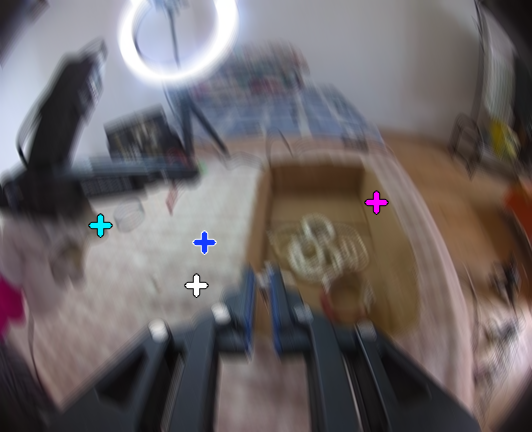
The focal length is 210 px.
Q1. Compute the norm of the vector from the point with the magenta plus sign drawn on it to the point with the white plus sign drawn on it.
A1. 10.6 inches.

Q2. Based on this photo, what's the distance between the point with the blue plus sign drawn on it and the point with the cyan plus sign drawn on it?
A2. 6.8 inches.

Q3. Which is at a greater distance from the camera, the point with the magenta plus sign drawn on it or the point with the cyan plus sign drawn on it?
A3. The point with the magenta plus sign drawn on it.

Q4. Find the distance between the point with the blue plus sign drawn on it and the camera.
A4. 11.5 inches.

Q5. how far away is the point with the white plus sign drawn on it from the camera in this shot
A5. 9.5 inches.

